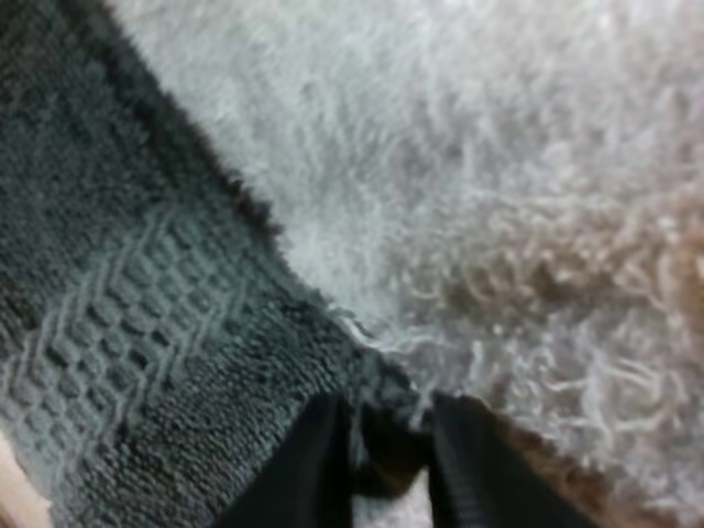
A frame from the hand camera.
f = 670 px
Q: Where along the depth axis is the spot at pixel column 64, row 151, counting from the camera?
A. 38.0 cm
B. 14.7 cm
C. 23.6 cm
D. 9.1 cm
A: B.
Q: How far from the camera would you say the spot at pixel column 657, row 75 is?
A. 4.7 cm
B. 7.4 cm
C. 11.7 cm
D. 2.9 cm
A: B.
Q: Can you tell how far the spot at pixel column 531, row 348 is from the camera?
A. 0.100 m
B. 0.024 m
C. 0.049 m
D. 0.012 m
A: A.
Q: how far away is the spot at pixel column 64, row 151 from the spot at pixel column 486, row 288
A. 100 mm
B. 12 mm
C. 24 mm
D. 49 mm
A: A.
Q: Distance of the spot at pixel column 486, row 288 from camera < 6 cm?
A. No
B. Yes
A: A.
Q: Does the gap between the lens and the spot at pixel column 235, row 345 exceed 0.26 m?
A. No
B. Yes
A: A.
